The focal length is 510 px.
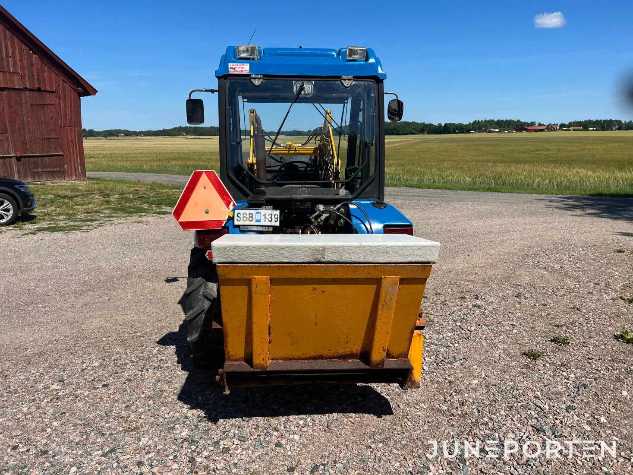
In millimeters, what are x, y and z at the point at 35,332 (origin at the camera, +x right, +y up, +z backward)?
(-2730, -925, -4965)

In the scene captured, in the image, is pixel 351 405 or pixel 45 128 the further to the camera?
pixel 45 128

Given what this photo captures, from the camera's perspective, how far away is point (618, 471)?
2855 millimetres

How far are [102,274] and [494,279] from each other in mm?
5388

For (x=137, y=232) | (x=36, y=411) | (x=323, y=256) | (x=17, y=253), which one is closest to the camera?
(x=323, y=256)

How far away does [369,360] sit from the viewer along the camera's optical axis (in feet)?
10.2

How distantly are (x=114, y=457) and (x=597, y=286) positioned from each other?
581 centimetres

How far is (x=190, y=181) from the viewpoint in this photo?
3781 millimetres

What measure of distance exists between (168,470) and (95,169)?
3203 centimetres

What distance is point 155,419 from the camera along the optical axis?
339 centimetres

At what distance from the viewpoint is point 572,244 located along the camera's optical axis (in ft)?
28.9

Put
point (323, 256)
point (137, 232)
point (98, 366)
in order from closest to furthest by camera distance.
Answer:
1. point (323, 256)
2. point (98, 366)
3. point (137, 232)

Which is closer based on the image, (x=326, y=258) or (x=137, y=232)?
(x=326, y=258)

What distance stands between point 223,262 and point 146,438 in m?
1.28

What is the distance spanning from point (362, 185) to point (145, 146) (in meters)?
67.1

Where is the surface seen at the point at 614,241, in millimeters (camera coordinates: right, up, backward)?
(5240, -72, -8992)

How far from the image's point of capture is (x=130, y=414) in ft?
11.3

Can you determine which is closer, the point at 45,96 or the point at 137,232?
the point at 137,232

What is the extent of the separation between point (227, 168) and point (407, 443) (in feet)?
9.26

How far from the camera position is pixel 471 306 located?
576 centimetres

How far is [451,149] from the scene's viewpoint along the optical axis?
59.0 meters

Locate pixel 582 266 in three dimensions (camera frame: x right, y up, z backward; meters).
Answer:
(3.81, -0.41, -7.32)

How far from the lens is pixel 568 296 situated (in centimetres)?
602
